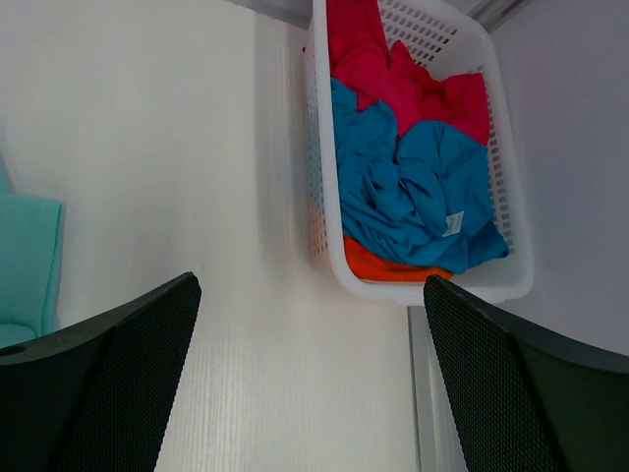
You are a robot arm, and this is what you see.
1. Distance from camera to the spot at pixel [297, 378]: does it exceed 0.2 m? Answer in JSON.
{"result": true}
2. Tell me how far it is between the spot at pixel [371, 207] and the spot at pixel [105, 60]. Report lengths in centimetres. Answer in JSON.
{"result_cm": 28.3}
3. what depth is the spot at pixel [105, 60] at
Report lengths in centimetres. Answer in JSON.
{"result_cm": 35.5}
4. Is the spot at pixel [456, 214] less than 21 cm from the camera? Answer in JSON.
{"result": false}
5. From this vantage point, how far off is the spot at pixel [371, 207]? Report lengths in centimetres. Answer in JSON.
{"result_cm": 35.8}
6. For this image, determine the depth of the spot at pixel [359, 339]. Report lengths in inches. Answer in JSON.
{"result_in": 16.2}
